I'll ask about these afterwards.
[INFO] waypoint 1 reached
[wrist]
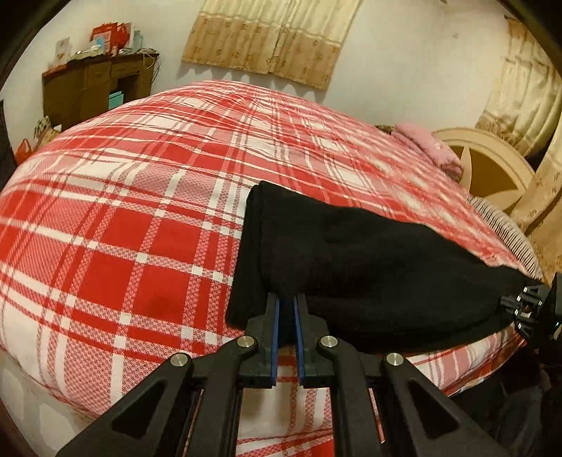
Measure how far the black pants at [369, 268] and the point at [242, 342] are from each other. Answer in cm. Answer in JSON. {"value_cm": 12.3}
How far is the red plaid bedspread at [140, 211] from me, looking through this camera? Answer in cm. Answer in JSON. {"value_cm": 13.4}
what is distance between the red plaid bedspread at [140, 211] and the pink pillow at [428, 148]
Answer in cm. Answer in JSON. {"value_cm": 163.8}
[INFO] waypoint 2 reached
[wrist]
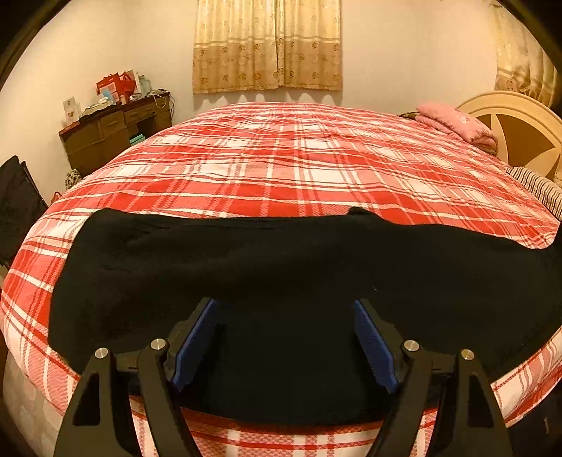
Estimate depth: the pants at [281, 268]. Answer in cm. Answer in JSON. {"value_cm": 13.4}
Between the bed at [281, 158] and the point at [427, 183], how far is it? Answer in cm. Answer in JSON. {"value_cm": 26.0}
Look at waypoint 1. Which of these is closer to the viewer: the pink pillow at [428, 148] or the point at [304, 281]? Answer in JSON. {"value": "point at [304, 281]"}
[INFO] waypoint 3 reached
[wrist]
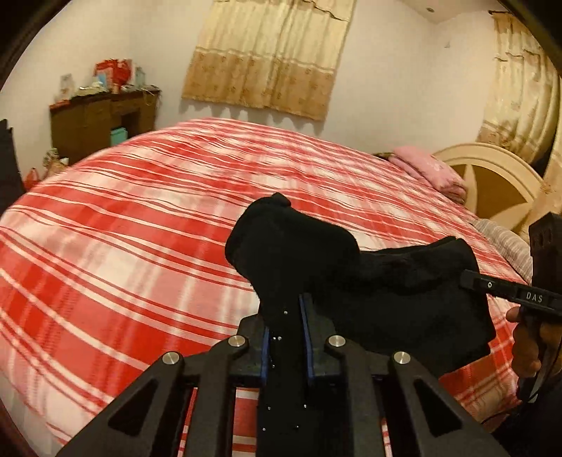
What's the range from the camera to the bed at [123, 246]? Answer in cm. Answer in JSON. {"value_cm": 19.5}
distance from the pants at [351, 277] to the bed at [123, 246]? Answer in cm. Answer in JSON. {"value_cm": 23.4}
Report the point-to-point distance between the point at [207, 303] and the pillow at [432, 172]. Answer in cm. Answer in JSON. {"value_cm": 142.9}
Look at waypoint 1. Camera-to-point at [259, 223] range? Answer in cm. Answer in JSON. {"value_cm": 17.4}
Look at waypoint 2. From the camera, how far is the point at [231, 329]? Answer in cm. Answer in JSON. {"value_cm": 10.9}
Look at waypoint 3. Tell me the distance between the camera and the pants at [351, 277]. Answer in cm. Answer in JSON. {"value_cm": 13.9}
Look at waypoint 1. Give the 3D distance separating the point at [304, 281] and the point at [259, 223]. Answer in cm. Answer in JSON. {"value_cm": 6.2}
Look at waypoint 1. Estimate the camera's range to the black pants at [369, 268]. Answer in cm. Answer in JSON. {"value_cm": 16.3}
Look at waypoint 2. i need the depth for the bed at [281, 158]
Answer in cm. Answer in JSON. {"value_cm": 33.8}
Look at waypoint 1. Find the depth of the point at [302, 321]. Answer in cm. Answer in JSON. {"value_cm": 9.3}
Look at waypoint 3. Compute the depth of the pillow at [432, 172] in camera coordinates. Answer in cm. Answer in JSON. {"value_cm": 107.3}
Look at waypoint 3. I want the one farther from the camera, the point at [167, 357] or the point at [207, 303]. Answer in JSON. {"value": "point at [207, 303]"}
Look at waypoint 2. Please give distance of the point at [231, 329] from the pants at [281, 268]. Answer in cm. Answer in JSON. {"value_cm": 4.9}
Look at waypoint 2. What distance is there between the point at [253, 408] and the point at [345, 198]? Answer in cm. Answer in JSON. {"value_cm": 23.0}
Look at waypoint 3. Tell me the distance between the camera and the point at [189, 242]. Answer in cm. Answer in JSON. {"value_cm": 24.0}
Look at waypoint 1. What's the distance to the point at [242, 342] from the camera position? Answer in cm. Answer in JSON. {"value_cm": 7.6}
